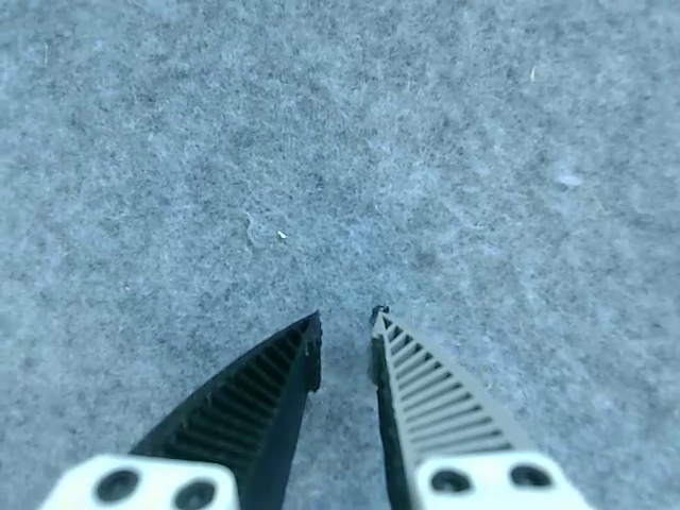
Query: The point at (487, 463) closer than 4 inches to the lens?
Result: Yes
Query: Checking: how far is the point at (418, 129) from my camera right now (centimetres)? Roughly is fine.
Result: 14 centimetres
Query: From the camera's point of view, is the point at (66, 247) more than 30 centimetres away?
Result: No
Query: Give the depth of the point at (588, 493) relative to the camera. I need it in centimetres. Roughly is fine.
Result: 12 centimetres
